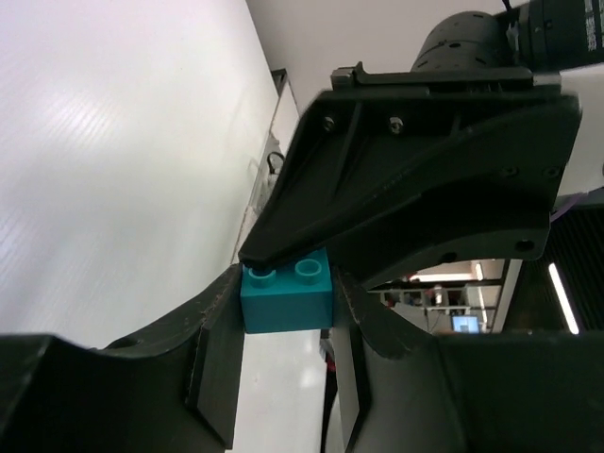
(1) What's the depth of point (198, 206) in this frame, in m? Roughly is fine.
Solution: 0.47 meters
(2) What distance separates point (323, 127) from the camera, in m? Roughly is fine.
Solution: 0.16 meters
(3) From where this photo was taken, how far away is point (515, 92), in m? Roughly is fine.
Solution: 0.13 meters
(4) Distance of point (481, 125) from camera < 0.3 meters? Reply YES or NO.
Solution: YES
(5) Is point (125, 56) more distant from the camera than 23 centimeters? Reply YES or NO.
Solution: YES
